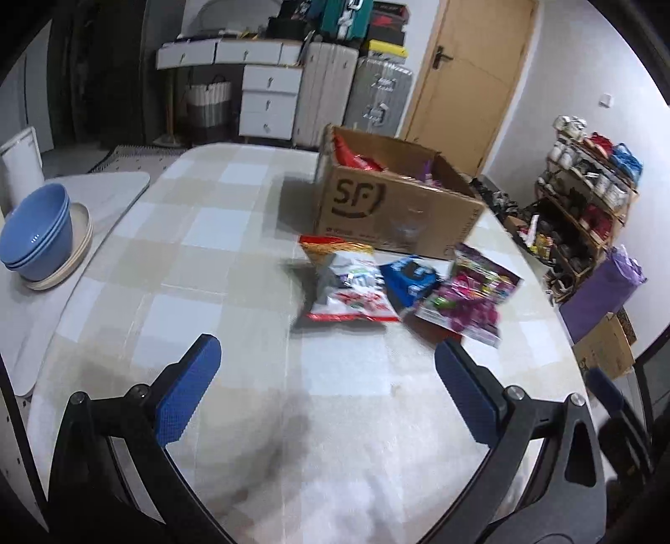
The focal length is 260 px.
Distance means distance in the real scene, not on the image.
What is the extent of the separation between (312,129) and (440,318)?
165.5 cm

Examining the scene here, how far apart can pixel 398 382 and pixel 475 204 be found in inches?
9.42

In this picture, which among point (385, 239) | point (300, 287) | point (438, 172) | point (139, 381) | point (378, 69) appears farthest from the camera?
point (378, 69)

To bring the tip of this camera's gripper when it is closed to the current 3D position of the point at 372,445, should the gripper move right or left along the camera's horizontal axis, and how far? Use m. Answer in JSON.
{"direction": "right", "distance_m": 0.036}

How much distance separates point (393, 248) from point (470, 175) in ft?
8.752

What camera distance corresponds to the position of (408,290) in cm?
27.4

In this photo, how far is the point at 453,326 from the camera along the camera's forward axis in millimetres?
227

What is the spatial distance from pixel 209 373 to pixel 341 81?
172.4 cm

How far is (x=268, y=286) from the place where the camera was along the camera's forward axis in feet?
0.872

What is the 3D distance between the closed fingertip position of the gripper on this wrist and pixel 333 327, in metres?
0.120

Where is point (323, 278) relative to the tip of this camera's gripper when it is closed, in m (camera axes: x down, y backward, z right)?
(-0.020, -0.109, -0.005)

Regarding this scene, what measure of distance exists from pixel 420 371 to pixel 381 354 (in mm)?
46

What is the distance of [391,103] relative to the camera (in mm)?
1430

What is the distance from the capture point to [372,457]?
16.2 cm

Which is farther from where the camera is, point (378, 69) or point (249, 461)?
point (378, 69)

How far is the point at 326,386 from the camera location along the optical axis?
0.664 feet

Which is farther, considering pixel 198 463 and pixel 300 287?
pixel 300 287

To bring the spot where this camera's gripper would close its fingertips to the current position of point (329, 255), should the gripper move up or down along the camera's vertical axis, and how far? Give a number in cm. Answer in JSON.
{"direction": "up", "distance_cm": 4.2}

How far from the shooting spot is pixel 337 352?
0.228m

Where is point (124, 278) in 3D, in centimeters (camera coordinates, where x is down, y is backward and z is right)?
(1.8, -22.2, -22.9)

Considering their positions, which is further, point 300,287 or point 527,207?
point 527,207

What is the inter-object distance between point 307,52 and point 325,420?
1742mm

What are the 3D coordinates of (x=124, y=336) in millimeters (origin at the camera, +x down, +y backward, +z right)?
(71, -181, -195)

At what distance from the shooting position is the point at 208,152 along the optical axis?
46.6 cm

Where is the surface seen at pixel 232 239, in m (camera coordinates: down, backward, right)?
(-0.030, -0.302, -0.119)

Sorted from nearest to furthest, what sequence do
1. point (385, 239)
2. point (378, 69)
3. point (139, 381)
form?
1. point (139, 381)
2. point (385, 239)
3. point (378, 69)

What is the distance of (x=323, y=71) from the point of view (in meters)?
1.272
